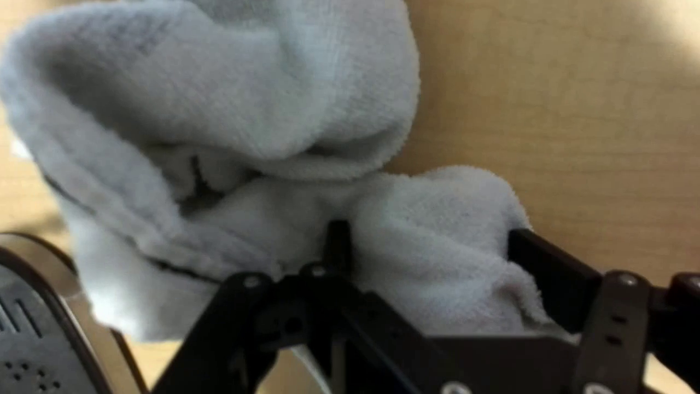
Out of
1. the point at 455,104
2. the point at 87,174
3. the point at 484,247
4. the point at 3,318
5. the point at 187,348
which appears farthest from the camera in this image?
the point at 3,318

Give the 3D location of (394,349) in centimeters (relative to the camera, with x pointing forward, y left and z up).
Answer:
(8.0, -0.8, -3.0)

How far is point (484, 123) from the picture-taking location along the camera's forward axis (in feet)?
0.507

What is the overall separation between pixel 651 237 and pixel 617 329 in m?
0.092

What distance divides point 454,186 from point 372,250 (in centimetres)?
3.5

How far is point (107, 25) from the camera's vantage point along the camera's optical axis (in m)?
0.106

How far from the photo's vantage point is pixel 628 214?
0.155 m

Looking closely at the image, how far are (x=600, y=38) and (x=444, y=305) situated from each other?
0.111m

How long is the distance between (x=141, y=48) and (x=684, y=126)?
0.183 meters

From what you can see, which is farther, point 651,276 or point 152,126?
point 651,276

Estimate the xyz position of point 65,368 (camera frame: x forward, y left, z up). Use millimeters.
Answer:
(177, 127, -75)

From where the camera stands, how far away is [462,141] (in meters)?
0.157

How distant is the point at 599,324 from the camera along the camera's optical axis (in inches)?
3.46

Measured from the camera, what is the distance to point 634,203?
0.154 metres

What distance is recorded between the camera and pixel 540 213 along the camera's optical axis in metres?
0.159

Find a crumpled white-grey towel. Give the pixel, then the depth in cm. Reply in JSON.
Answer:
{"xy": [339, 104], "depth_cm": 11.8}

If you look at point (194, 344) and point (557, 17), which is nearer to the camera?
point (194, 344)

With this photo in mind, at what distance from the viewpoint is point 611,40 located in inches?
5.67
